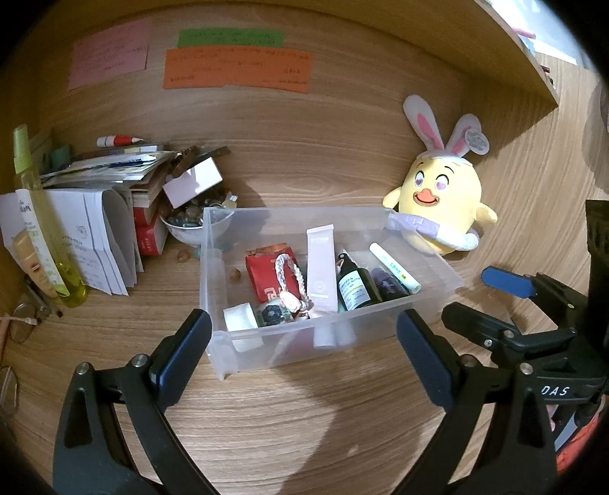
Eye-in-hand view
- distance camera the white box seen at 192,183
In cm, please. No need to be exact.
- About 25cm
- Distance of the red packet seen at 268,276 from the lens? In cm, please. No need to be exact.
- About 25cm
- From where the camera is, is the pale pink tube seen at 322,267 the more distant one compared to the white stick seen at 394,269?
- No
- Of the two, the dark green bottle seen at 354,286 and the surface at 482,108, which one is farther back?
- The surface at 482,108
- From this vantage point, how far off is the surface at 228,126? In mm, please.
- About 288mm
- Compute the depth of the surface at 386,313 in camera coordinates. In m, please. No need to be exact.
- About 0.18m
